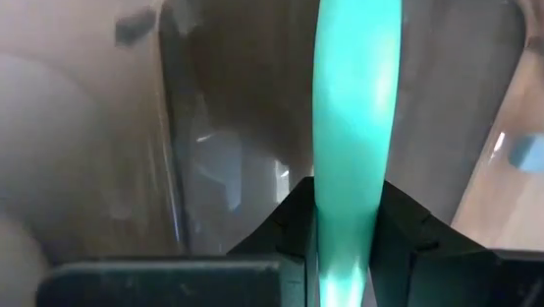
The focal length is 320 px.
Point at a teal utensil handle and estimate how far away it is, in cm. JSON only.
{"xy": [359, 18], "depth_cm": 6.0}
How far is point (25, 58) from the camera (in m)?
0.085
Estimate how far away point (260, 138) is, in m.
0.111
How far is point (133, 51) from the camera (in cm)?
8.9
